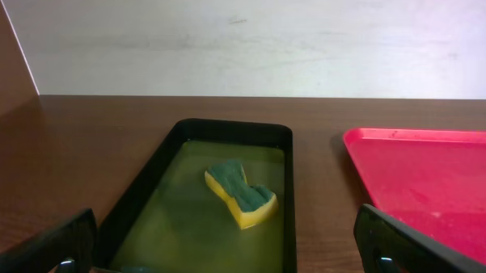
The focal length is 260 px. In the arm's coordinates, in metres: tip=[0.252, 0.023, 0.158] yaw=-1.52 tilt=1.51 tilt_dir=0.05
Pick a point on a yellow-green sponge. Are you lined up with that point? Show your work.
Yellow-green sponge: pixel (251, 200)
Going straight down, the gripper lands: below the picture
Error right in the picture ≈ 0.025 m
Error up in the picture ≈ 0.156 m
Picture right, in the arm's axes = (cos(yaw), sin(yaw)) = (cos(-1.52), sin(-1.52)) = (0.051, -0.999)
Picture up, in the arm's axes = (-sin(yaw), cos(yaw)) = (0.999, 0.051)
Move = error right × picture right + error up × picture up = 0.025 × (0.051, -0.999) + 0.156 × (0.999, 0.051) = (0.157, -0.017) m
New position = tip + move = (0.252, 0.023) + (0.157, -0.017) = (0.409, 0.006) m
Distance to move = √(0.157² + (-0.017)²) = 0.158 m
Lined up (within 0.02 m)? 0.158 ≥ 0.02, so no
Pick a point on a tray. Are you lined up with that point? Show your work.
Tray: pixel (420, 165)
Going straight down, the gripper lands: below the picture
Error right in the picture ≈ 0.278 m
Error up in the picture ≈ 0.240 m
Picture right, in the arm's axes = (cos(yaw), sin(yaw)) = (cos(-1.52), sin(-1.52)) = (0.051, -0.999)
Picture up, in the arm's axes = (-sin(yaw), cos(yaw)) = (0.999, 0.051)
Move = error right × picture right + error up × picture up = 0.278 × (0.051, -0.999) + 0.240 × (0.999, 0.051) = (0.254, -0.265) m
New position = tip + move = (0.252, 0.023) + (0.254, -0.265) = (0.506, -0.242) m
Distance to move = √(0.254² + (-0.265)²) = 0.367 m
Lined up (within 0.02 m)? 0.367 ≥ 0.02, so no
